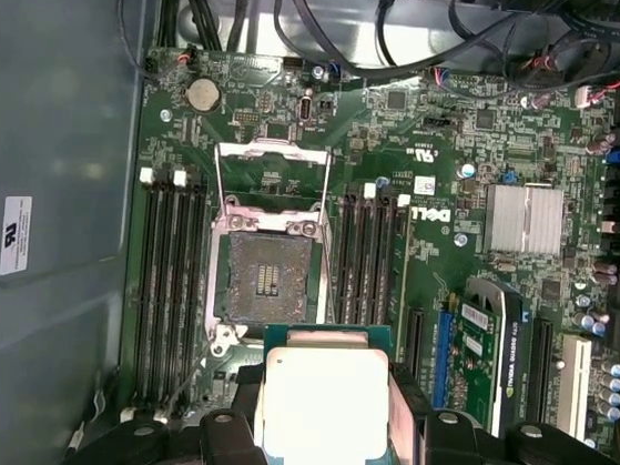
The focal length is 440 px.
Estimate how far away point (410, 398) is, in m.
0.124
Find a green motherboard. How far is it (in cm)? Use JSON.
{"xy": [405, 182], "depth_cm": 28.1}
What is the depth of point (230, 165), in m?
0.281
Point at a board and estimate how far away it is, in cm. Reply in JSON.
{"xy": [399, 138], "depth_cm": 28.2}
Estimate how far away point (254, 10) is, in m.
0.296
